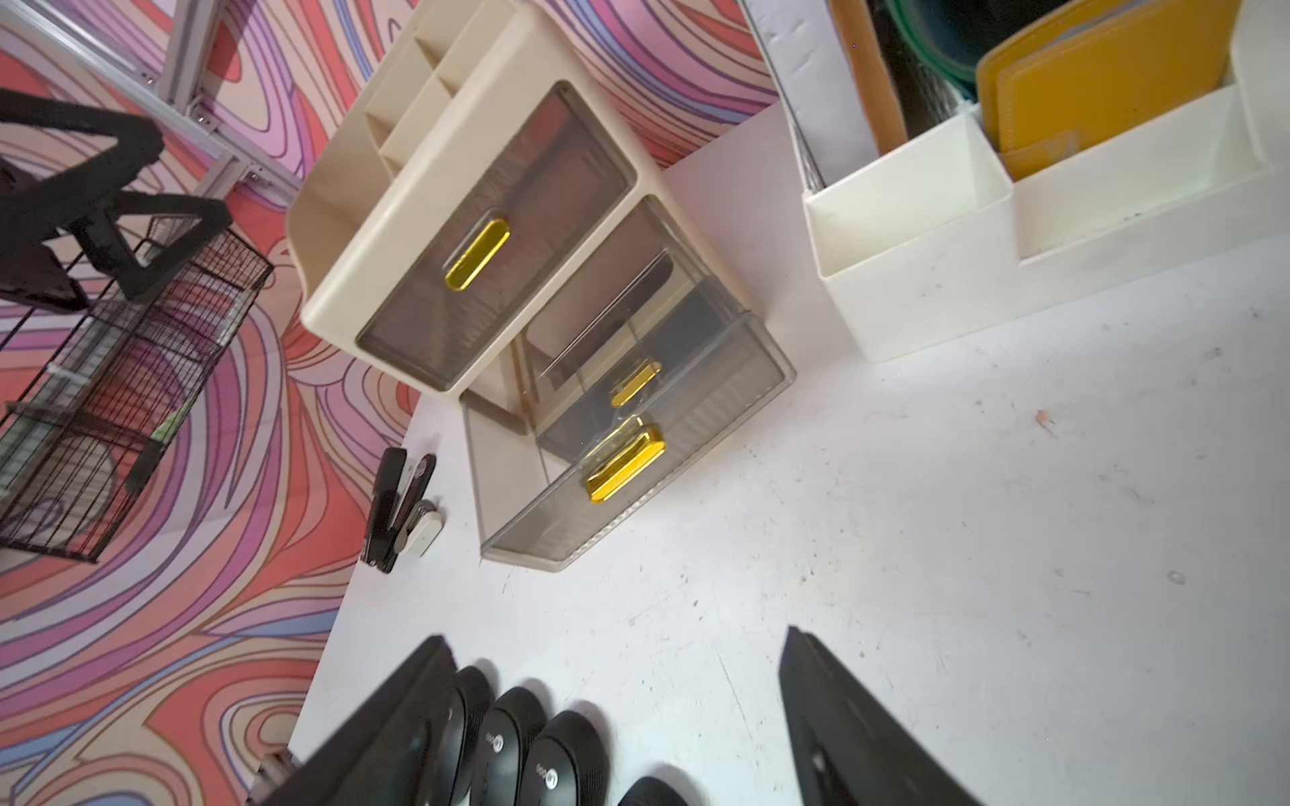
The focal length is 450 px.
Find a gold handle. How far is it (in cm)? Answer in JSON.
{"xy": [647, 446], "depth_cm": 23.7}
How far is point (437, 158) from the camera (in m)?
0.246
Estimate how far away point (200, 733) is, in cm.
56.6
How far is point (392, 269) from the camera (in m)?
0.276
